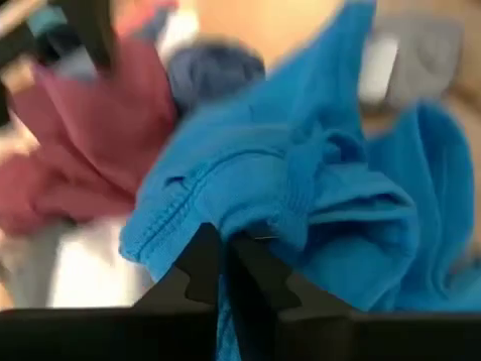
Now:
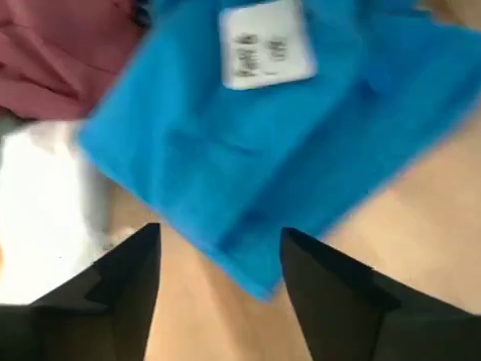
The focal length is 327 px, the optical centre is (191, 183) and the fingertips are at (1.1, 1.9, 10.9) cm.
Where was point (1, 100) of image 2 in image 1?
[60, 207]
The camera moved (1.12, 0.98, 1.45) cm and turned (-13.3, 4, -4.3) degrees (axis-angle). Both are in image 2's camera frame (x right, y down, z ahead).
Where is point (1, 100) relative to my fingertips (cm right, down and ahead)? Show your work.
In image 1: (60, 207)
Lens distortion: small
Without the rotation = (60, 207) rotated by (13.3, -4, 4.3) degrees = (32, 119)
Disparity in x = 32 - 1 = 31 px
Pixels from centre = 32 - 191 = -159 px
Depth = (focal length · move right - pixels from centre · move ahead) / disparity = (327 · 1.12 - (-159) · 1.45) / 31 = (366.24 - (-230.55)) / 31 = 596.79 / 31 = 19.3 cm
Right of the camera ≈ -11.4 cm
Down from the camera ≈ -5.0 cm
From the fingertips = (right, down, depth) - fingertips = (-11.4, -5.0, 19.3) - (1.1, 1.9, 10.9) = (-12.5, -6.9, 8.4) cm
Would the fingertips close on that exact spot? no
